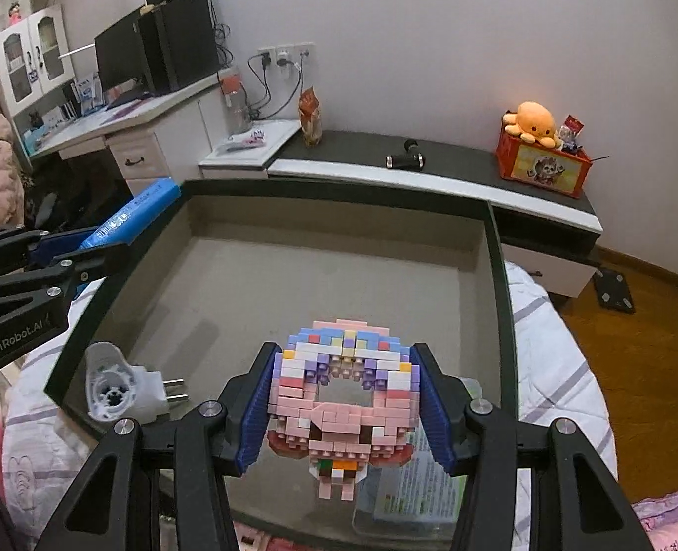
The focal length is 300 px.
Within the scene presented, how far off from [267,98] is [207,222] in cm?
110.1

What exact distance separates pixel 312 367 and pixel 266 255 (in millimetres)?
179

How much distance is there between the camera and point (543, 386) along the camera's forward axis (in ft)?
0.537

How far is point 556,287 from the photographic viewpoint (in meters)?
0.914

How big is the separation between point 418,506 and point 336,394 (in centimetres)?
8.7

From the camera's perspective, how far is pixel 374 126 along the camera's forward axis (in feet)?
3.615

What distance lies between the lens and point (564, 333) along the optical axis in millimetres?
188

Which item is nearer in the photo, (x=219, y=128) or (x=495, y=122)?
(x=495, y=122)

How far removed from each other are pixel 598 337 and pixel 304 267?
1243mm

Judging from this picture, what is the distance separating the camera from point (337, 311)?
0.218 metres

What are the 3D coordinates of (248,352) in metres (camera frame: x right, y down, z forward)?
(-0.062, 0.053, 0.199)

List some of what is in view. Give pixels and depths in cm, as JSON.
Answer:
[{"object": "white plug adapter", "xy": [117, 388], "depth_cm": 14.2}]

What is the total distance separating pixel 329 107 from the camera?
3.578 ft

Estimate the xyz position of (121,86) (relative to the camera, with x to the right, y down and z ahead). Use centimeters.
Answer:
(-124.3, -107.4, 114.8)

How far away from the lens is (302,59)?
0.957 m

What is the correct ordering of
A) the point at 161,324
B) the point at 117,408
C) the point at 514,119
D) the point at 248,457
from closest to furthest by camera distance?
1. the point at 248,457
2. the point at 117,408
3. the point at 161,324
4. the point at 514,119

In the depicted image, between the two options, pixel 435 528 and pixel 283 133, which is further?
pixel 283 133

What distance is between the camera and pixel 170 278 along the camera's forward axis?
0.247 meters
